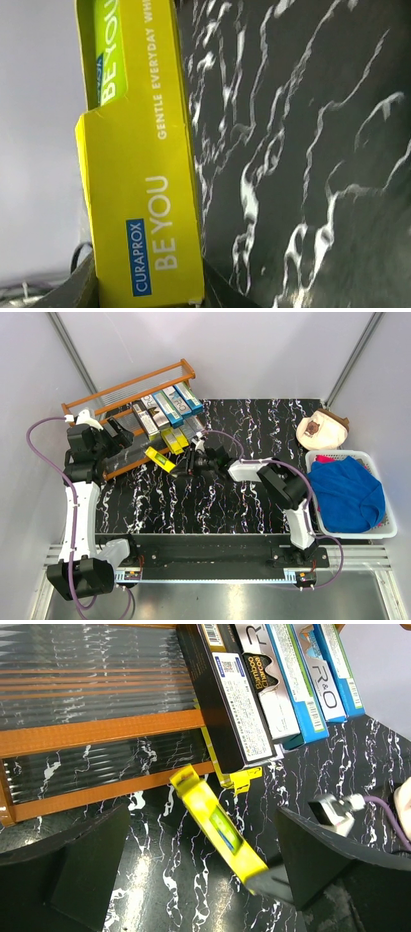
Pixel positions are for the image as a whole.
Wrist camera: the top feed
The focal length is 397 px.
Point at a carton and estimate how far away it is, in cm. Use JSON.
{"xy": [138, 167], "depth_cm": 11.8}
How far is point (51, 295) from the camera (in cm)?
10.2
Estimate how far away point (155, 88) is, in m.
0.122
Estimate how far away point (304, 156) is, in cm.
19.9
